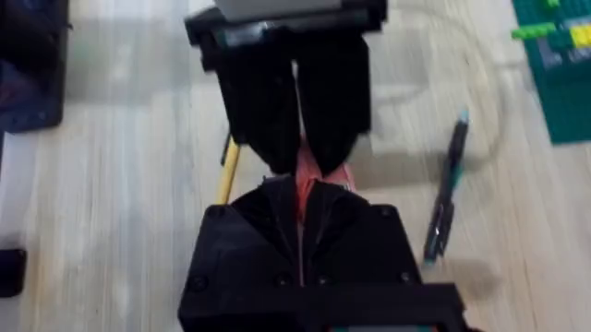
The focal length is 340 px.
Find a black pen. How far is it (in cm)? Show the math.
Position in the image: (441, 218)
Opposite edges: (431, 264), (466, 111)
Span in the image = √((466 - 431)² + (264 - 111)²) = 157 px
True span ≈ 14.6 cm
Depth = focal length × true span / span in the image = 340 × 14.6 / 157 = 31.6 cm
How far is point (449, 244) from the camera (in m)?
0.298
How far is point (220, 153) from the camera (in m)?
0.345
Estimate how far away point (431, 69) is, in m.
0.335
